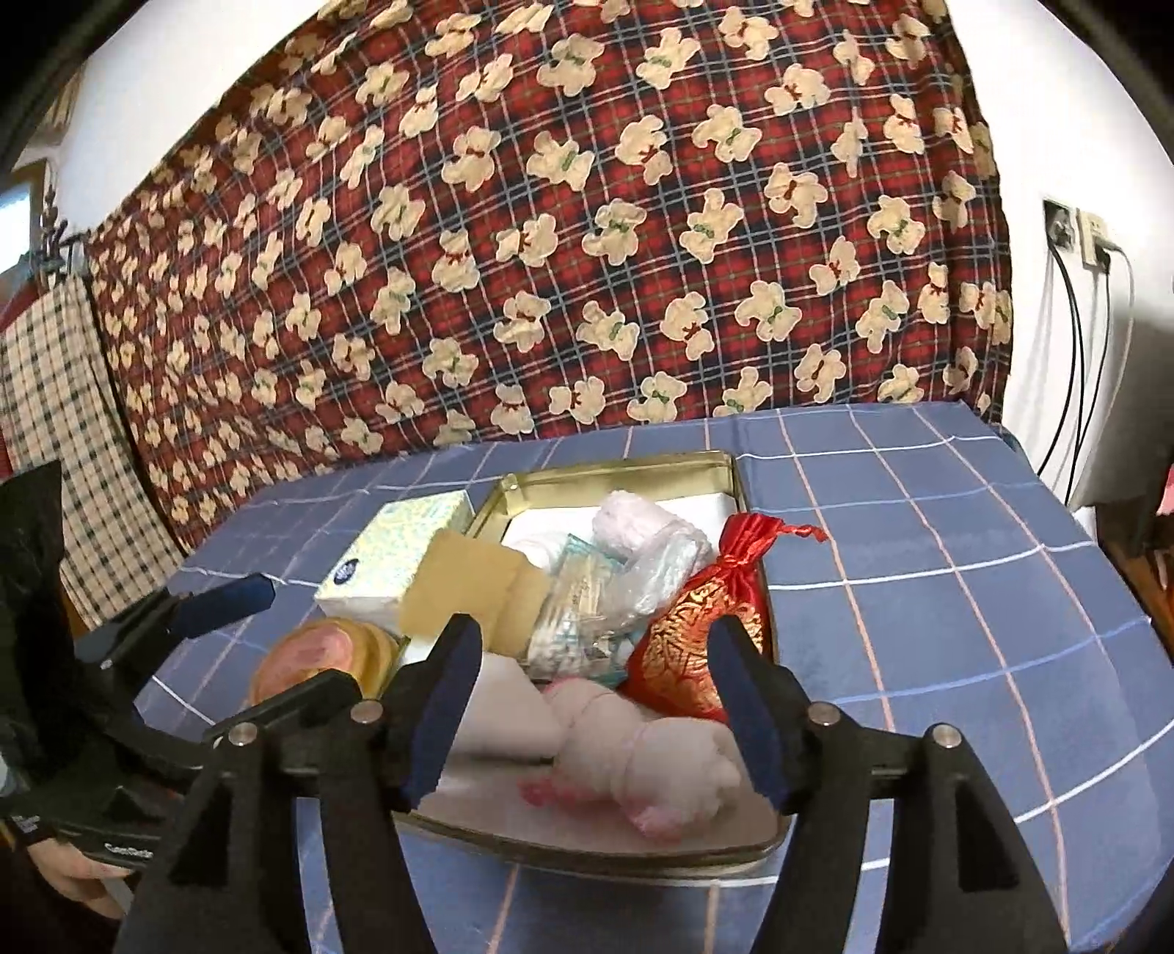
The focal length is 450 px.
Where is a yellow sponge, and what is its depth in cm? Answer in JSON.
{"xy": [477, 579], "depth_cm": 21.5}
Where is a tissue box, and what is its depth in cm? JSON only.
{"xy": [397, 550], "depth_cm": 30.9}
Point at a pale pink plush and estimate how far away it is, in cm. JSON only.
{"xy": [653, 763], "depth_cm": 14.6}
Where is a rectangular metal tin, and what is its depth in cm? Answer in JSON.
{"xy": [507, 492], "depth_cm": 38.0}
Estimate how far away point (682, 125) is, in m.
0.338
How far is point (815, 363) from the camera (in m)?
0.463
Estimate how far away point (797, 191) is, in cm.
35.6
